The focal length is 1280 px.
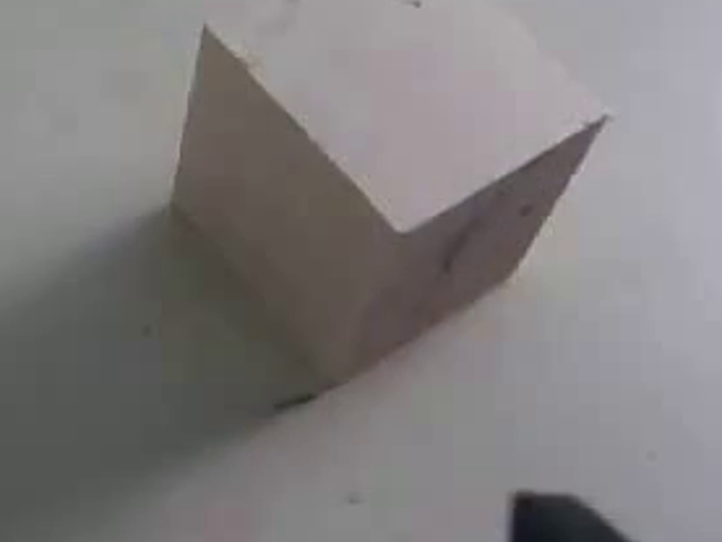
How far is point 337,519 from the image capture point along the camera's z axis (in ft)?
1.154

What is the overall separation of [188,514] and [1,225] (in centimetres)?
10.7

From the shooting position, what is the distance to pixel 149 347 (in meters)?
0.367

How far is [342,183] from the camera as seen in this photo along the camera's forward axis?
0.320 metres

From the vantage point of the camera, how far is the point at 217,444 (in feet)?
1.167

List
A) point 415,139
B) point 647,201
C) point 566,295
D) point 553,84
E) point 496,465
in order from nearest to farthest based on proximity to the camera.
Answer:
point 415,139
point 553,84
point 496,465
point 566,295
point 647,201

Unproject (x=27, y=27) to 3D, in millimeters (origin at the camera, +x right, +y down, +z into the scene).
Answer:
(-113, -83, 426)

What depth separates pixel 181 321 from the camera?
0.374 meters

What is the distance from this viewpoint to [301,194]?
0.336 meters

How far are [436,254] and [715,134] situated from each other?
17.2cm

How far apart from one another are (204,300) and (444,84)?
98mm

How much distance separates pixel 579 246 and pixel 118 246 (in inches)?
5.91

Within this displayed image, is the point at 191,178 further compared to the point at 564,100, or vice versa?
the point at 191,178

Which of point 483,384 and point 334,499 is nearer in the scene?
point 334,499

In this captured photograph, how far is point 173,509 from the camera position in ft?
1.122

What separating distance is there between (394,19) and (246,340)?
4.01 inches

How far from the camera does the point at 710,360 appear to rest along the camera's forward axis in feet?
1.350

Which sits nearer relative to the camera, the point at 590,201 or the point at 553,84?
the point at 553,84

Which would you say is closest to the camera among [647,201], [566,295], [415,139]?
[415,139]

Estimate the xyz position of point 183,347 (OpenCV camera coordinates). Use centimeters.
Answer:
(-5.1, 2.2, 36.9)

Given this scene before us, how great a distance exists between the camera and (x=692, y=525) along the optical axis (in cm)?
37.8

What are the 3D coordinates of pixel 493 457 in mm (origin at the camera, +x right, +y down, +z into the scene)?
(38, 53, 374)

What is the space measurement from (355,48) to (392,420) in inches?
4.24
